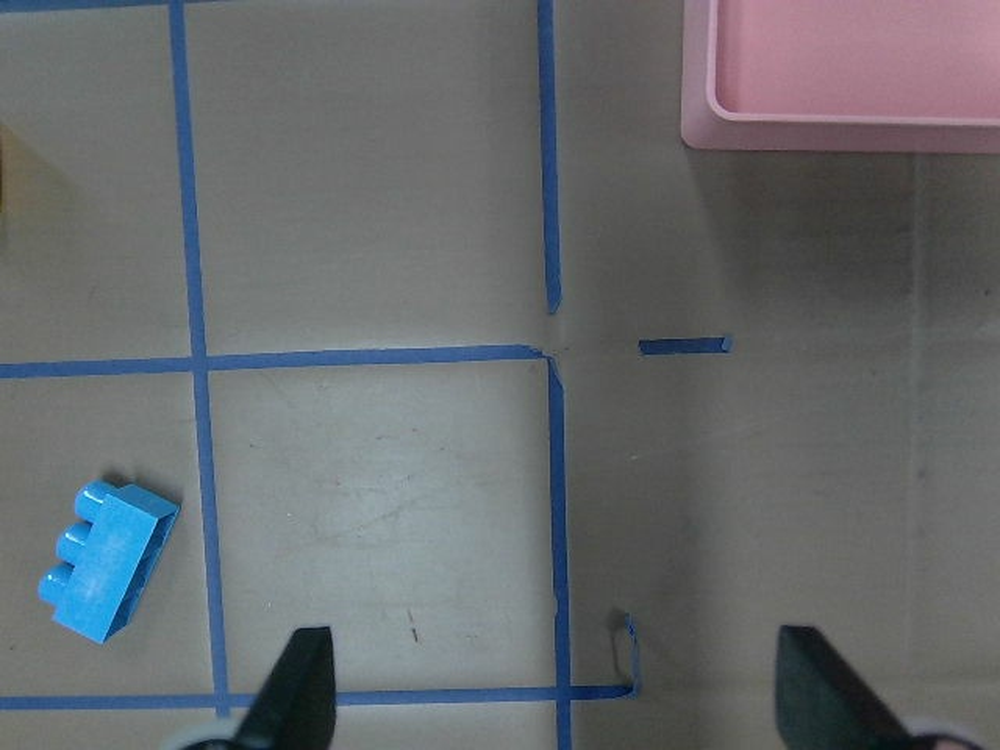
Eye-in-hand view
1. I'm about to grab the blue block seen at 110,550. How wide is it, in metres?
0.061 m or so.
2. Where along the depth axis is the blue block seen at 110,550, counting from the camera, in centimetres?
47.0 cm or so.
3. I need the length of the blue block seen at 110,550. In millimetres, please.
That's around 100 mm.
